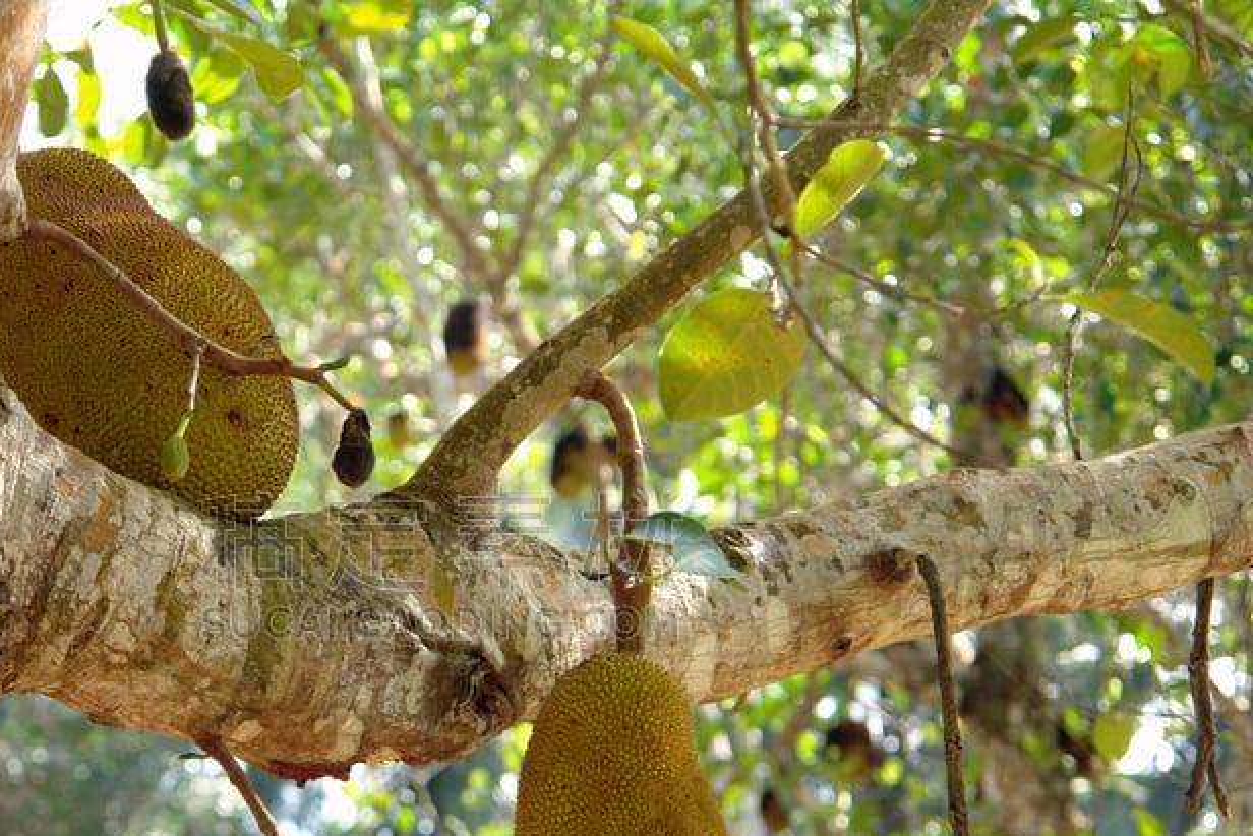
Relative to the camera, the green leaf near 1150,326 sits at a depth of 2.05 m.
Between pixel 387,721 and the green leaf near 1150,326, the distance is 0.69 m.
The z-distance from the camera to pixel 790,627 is 2.12 m.
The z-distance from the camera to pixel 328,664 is 1.90 m.
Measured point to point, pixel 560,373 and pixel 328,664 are 0.40 m apart.
